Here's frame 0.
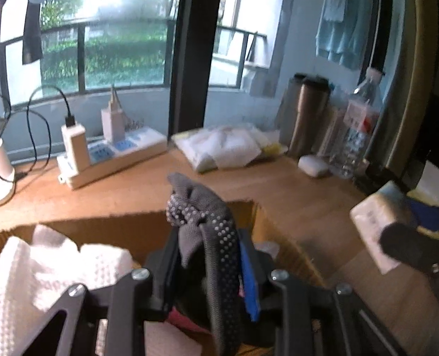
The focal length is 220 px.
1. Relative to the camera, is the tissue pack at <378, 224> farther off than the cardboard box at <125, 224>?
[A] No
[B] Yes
[A]
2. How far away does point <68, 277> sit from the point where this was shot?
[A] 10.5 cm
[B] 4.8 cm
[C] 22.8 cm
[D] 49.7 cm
[A]
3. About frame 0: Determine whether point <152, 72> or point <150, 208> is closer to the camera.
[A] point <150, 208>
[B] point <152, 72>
[A]
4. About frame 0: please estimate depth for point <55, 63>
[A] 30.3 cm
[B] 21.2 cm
[A]
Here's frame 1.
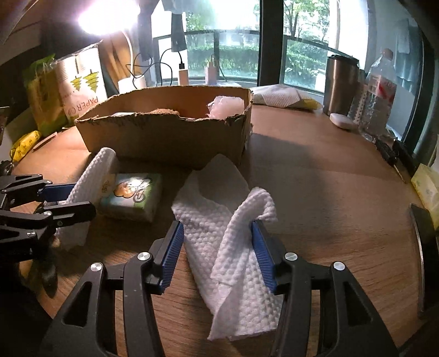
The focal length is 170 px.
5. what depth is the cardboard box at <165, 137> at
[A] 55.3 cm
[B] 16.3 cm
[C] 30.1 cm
[B]
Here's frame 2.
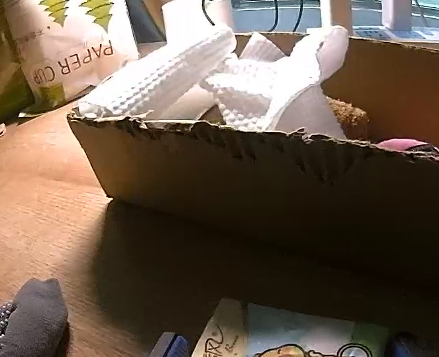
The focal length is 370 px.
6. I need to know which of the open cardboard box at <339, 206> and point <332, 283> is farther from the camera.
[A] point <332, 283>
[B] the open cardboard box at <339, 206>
[A]
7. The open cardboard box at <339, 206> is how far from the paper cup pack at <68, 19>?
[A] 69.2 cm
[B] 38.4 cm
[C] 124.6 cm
[B]
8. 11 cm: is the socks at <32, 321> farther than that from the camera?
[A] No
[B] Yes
[B]
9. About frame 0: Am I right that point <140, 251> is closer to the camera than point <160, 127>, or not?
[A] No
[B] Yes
[B]
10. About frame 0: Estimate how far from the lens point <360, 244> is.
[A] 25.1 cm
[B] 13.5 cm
[A]
